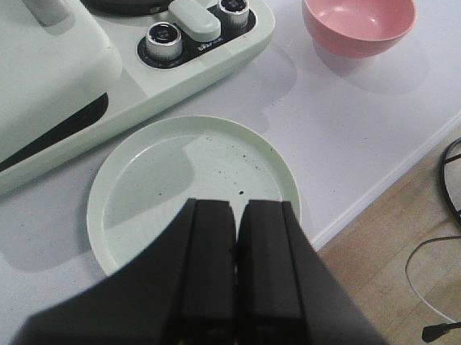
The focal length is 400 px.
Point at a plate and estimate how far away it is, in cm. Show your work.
Position in the image: (179, 158)
Edges: (88, 211), (279, 155)
Size in the image = √((279 - 88)² + (211 - 155)²) = 199 px
Actual size ≈ 18.1 cm
Distance = focal length · actual size / size in the image = 400 · 18.1 / 199 = 36.4 cm
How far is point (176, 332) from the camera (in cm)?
7.2
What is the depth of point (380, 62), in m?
0.502
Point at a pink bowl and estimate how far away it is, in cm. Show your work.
Position in the image: (360, 11)
Edges: (302, 11), (415, 11)
Size in the image = 415 - 302 = 113 px
Actual size ≈ 14.1 cm
Distance = focal length · actual size / size in the image = 400 · 14.1 / 113 = 49.9 cm
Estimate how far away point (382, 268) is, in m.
1.162
